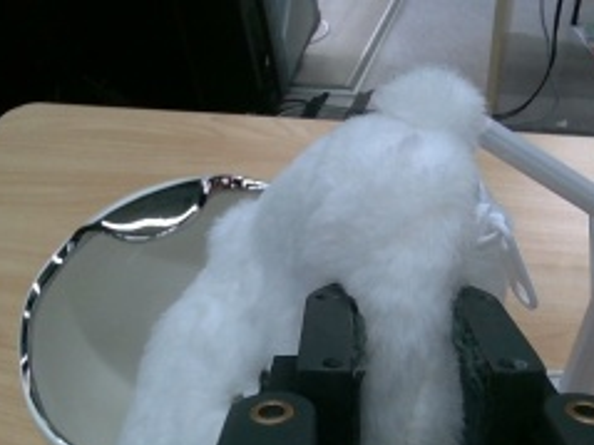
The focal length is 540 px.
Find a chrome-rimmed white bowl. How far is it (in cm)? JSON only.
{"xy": [125, 264], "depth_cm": 23.0}
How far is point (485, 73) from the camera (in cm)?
164.3
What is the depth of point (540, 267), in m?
0.319
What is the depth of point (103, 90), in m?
1.323
